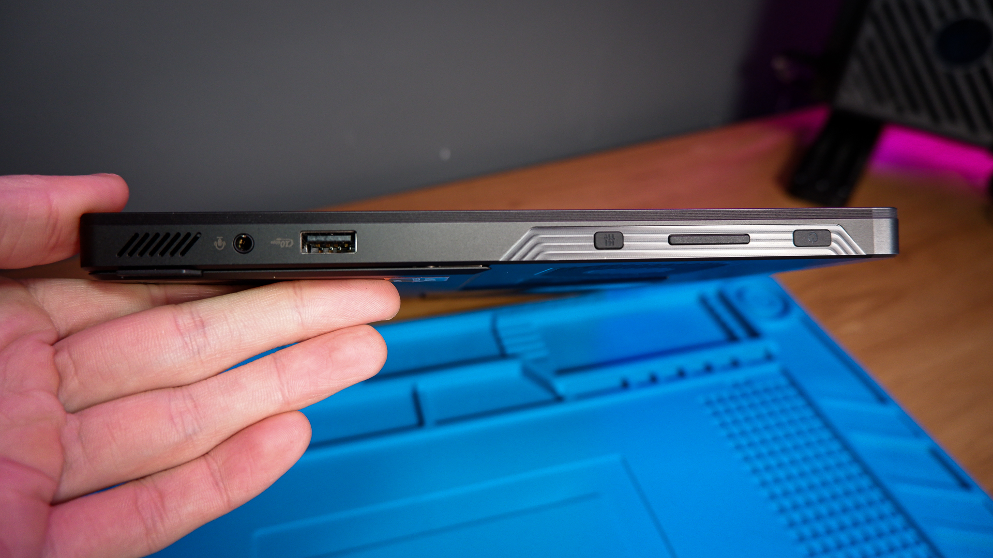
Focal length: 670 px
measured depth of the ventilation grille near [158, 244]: 16 centimeters
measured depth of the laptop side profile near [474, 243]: 17 centimeters
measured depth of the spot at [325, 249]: 17 centimeters
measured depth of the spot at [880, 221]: 17 centimeters
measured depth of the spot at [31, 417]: 18 centimeters
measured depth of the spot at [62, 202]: 19 centimeters
